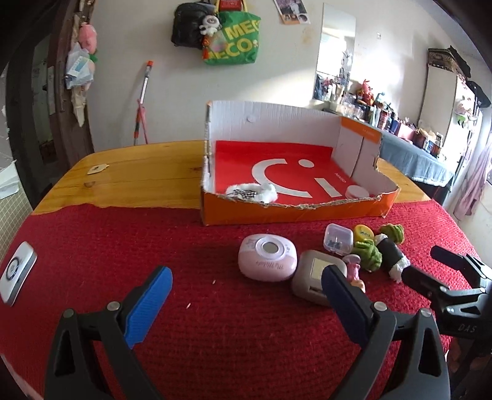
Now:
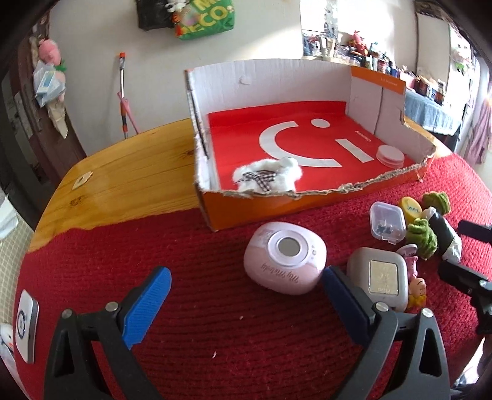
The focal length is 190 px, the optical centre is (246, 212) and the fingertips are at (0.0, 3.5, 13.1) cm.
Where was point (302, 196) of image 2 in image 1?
[269, 206]
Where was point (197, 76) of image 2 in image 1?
[214, 108]
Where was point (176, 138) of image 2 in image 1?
[185, 155]
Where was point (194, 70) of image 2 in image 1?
[213, 103]
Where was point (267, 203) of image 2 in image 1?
[245, 208]
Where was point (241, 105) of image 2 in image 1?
[244, 138]
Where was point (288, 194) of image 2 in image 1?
[259, 203]
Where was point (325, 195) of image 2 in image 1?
[285, 208]
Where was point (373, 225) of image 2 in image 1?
[325, 239]
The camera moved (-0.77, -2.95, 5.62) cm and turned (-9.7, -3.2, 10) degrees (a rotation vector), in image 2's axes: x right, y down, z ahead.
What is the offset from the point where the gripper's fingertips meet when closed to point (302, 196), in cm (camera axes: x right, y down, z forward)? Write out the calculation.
Same point in image 1: (269, 206)
Lens distortion: small
Corrected for the turn = (269, 206) rotated by (9.7, 3.2, -10) degrees = (276, 168)
Parallax in y = 168 - 196 = -28 px
Pixels from centre = 168 - 212 = -44 px
Depth = (focal length * move down - pixels from centre * move ahead) / parallax = (190 * (-2.95) - (-44) * 5.62) / (-28) = (-560.5 - (-247.28)) / (-28) = -313.22 / (-28) = 11.2 cm
Right of the camera = (x - centre x) * depth / focal length = (302 - 246) * 11.2 / 190 = 3.3 cm
Down from the camera = (y - centre y) * depth / focal length = (196 - 212) * 11.2 / 190 = -0.9 cm
Offset = (right, down, depth) - fingertips = (3.3, -0.9, 11.2) - (0.0, 3.5, 13.1) = (3.3, -4.4, -1.9) cm
Is that point where the fingertips would close? no
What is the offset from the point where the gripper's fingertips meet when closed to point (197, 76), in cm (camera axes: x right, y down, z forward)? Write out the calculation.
Same point in image 1: (214, 108)
Lens distortion: too large to triangulate
Estimated depth: about 21.9 cm
Right of the camera: about -7.2 cm
Down from the camera: about -19.9 cm
Offset = (right, down, depth) - fingertips = (-7.2, -19.9, 21.9) - (0.0, 3.5, 13.1) = (-7.2, -23.4, 8.8) cm
Is that point where the fingertips would close? no
